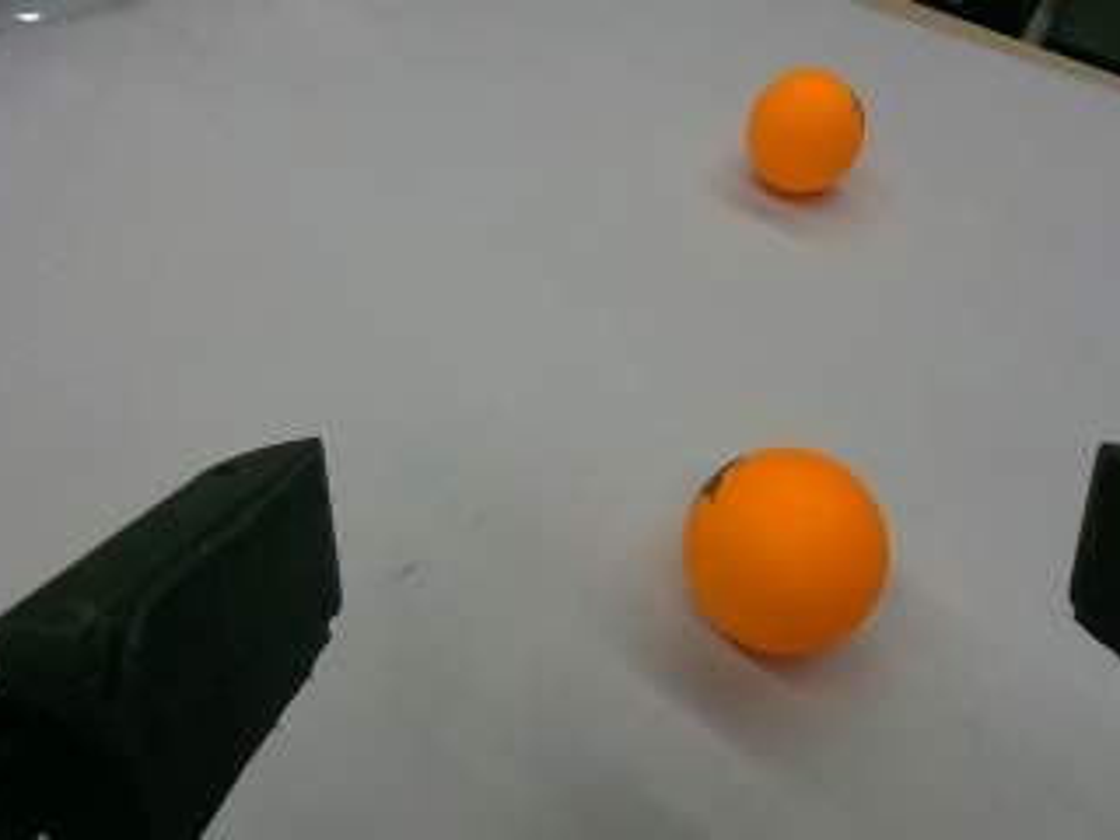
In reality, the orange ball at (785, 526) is 3.8 centimetres wide.
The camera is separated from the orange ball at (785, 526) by 13.6 centimetres.
